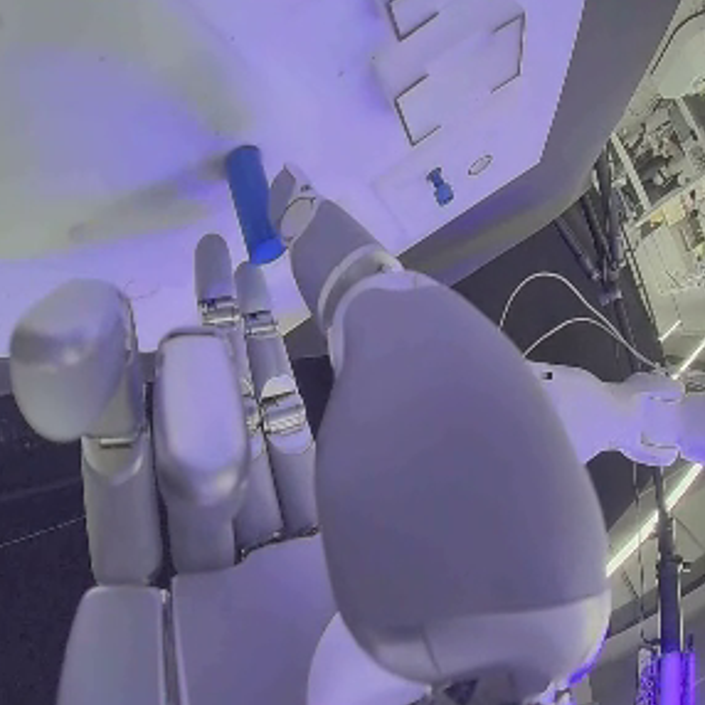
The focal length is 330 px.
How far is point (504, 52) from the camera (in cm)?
12.2
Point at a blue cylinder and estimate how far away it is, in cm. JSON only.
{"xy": [245, 171], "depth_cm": 12.5}
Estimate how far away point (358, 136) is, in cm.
16.7
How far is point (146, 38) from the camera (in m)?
0.078
